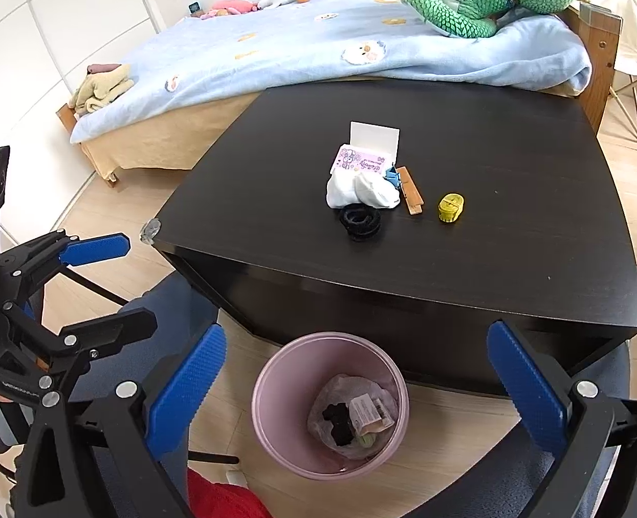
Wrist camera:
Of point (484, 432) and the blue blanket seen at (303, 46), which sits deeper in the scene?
The blue blanket seen at (303, 46).
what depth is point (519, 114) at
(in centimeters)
Approximately 33.7 cm.
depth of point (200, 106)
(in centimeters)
Approximately 69.3 cm.
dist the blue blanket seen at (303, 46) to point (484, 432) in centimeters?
Approximately 84.9 cm.
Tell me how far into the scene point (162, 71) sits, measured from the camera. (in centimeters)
Approximately 93.0 cm.
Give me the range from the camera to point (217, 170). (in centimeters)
Approximately 43.5 cm.
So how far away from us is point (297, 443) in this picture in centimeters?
Approximately 45.1 cm.
